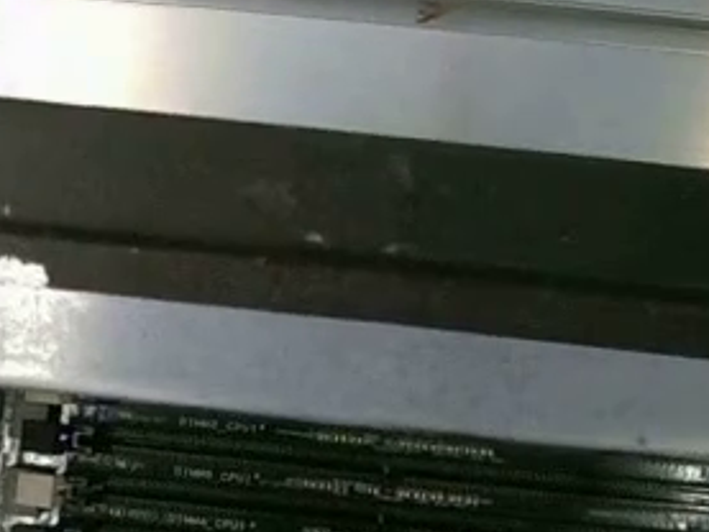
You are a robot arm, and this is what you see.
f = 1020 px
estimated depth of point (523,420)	6.6cm.
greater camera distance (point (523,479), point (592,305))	Point (523,479).
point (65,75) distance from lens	24.4cm.
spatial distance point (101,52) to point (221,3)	3.2cm.
